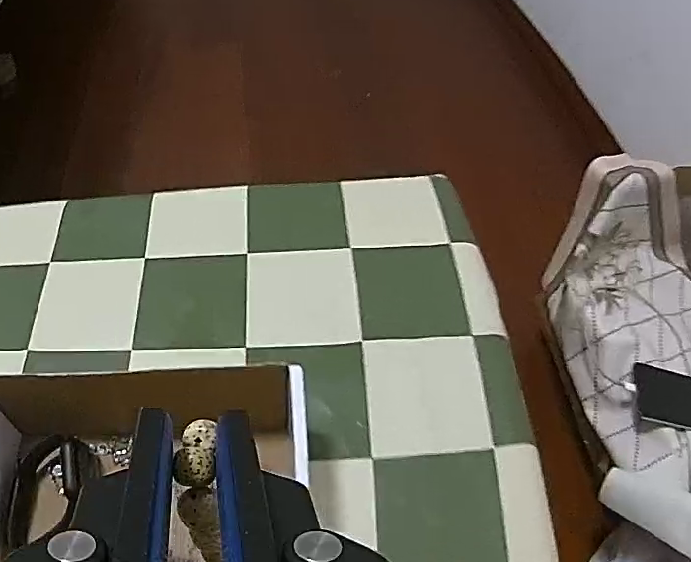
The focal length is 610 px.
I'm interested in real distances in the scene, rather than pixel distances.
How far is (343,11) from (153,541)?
166.4 cm

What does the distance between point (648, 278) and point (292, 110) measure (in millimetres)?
808

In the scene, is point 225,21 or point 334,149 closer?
point 334,149

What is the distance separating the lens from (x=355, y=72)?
1.362 meters

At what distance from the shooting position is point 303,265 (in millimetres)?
429

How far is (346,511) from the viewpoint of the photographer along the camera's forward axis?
323 mm

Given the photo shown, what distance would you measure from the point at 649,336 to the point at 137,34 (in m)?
1.405

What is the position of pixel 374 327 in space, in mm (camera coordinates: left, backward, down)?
(-20, -400, 30)

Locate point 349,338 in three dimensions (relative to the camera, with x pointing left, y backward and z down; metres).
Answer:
(-0.003, -0.394, 0.037)

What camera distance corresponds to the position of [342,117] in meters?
1.249

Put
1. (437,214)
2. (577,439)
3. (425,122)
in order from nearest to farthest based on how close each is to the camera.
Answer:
1. (437,214)
2. (577,439)
3. (425,122)

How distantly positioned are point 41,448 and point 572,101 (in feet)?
4.259

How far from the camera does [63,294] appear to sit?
400mm

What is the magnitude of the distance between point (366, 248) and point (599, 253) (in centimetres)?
42.6

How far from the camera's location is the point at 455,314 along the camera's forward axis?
0.409 metres

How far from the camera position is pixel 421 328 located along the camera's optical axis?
0.402 meters

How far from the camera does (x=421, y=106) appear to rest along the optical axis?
1290 millimetres

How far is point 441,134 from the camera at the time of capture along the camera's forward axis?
4.044 ft

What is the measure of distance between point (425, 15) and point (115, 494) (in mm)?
1679

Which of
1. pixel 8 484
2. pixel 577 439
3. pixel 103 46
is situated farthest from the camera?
pixel 103 46

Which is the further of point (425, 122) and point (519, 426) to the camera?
point (425, 122)

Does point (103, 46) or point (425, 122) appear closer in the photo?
point (425, 122)

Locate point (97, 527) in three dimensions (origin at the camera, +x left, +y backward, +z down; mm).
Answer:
(35, -80, 37)
